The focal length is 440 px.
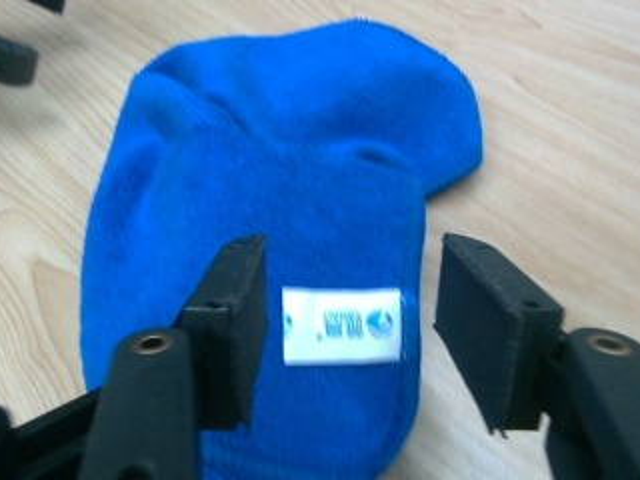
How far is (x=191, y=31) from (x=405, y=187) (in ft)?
0.720

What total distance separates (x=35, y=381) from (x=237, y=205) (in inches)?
3.95

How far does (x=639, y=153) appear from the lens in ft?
0.616

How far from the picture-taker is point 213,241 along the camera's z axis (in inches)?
5.21

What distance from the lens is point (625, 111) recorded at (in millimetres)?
203

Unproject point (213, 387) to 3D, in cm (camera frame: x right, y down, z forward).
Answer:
(-1.8, 2.4, 7.2)

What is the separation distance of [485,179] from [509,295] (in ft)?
0.415

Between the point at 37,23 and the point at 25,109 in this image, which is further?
the point at 37,23

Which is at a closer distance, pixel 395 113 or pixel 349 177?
pixel 349 177

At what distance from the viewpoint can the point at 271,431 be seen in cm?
11.7

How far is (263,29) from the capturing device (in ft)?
0.910

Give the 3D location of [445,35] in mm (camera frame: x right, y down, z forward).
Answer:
(73, -120, 254)

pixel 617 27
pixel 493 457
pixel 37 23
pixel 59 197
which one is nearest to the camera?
pixel 493 457

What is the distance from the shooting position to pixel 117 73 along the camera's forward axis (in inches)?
10.49

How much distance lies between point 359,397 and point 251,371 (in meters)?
0.052

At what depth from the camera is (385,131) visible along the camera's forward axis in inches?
7.32

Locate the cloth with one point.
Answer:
(295, 151)

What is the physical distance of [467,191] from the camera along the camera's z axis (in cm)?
18.4
